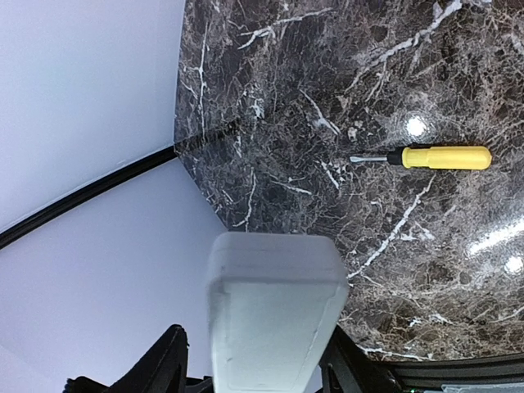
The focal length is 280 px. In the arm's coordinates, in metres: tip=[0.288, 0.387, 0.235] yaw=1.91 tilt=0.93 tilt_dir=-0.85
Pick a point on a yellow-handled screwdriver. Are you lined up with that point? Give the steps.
Yellow-handled screwdriver: pixel (448, 157)
Spot straight below the gripper: (452, 151)
Offset right in the image ≈ -0.001 m
Offset up in the image ≈ -0.006 m
Image right, in the arm's axes = (cos(yaw), sin(yaw)) = (cos(1.91), sin(1.91)) = (-0.333, 0.943)
Image up, in the arm's axes = (-sin(yaw), cos(yaw)) = (-0.943, -0.333)
Move = offset right × image right + offset up × image up = -0.001 × (-0.333, 0.943) + (-0.006) × (-0.943, -0.333) = (0.006, 0.001) m
Target = tip + move = (0.288, 0.387) + (0.006, 0.001) = (0.294, 0.388) m
Distance to move = √(0.006² + 0.001²) = 0.006 m
Lined up (within 0.02 m)? 0.006 < 0.02, so yes
